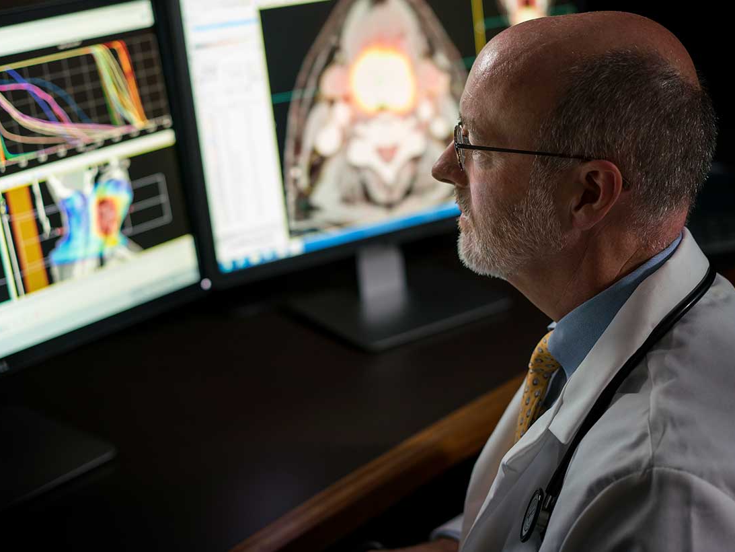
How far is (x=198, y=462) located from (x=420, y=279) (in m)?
0.61

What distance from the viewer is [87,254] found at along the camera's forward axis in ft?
4.20

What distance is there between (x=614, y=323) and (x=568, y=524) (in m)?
0.21

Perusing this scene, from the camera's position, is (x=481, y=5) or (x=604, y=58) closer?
(x=604, y=58)

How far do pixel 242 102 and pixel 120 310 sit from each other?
1.14 ft

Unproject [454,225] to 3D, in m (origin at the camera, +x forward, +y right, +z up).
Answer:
(1.63, 0.15, 0.09)

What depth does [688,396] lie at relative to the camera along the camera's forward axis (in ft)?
2.81

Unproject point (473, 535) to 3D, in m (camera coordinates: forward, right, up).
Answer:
(1.02, 0.11, -0.28)

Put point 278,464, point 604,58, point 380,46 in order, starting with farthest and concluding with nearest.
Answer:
point 380,46, point 278,464, point 604,58

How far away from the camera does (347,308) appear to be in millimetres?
1596

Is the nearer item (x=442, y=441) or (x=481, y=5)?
(x=442, y=441)

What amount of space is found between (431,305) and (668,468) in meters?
0.80

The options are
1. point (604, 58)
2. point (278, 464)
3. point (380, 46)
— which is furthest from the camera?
point (380, 46)

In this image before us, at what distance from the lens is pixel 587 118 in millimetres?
932

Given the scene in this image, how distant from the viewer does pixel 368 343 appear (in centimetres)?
147

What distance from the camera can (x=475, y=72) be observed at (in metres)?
1.03

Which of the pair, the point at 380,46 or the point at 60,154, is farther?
the point at 380,46

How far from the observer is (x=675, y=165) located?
968 mm

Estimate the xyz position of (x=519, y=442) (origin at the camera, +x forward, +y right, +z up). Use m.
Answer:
(1.00, 0.16, -0.18)

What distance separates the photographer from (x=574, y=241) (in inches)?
39.7

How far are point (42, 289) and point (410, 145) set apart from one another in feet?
2.01

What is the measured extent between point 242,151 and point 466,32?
429mm

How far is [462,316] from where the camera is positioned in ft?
5.06
